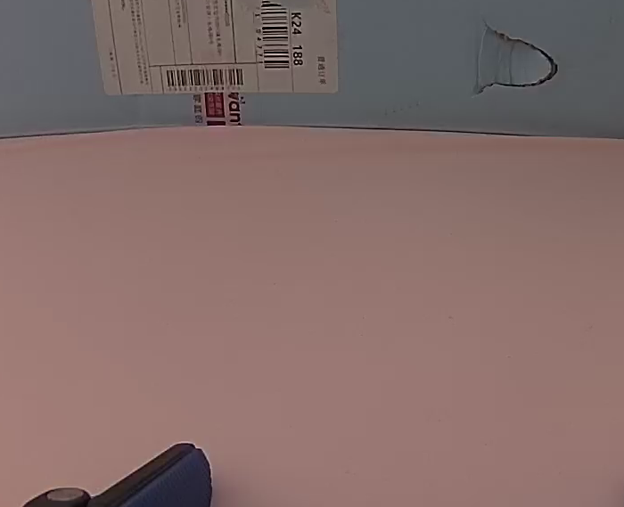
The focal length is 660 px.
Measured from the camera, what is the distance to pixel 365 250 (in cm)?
23.4

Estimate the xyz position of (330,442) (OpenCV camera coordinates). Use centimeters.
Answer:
(0.4, 4.7, 16.3)

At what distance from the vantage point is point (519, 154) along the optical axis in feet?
0.946

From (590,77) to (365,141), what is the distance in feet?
0.358

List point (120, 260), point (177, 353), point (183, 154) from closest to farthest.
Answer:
point (177, 353), point (120, 260), point (183, 154)

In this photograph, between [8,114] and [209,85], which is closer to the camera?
[209,85]

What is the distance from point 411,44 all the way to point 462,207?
9.1 cm

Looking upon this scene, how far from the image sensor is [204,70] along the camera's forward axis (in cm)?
32.5

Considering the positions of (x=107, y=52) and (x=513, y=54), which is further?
(x=107, y=52)

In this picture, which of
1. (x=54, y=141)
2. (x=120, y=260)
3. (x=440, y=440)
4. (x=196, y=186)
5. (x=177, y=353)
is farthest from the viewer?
(x=54, y=141)

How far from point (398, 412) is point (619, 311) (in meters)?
0.081

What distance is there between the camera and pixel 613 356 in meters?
0.178

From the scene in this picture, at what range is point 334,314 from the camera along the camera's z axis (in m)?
0.207

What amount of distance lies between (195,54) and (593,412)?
0.826 ft

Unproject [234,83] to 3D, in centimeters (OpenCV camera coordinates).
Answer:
(-4.0, -8.4, 32.6)

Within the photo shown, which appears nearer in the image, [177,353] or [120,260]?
[177,353]

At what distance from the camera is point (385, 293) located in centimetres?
21.3

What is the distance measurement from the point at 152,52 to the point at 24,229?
0.113 meters

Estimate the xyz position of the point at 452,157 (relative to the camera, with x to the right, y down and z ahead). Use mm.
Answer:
(61, -43, 289)

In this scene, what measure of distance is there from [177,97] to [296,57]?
2.66 inches

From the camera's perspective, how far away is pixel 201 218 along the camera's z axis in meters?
0.263

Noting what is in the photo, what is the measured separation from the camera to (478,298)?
206mm

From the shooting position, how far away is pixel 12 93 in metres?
0.354
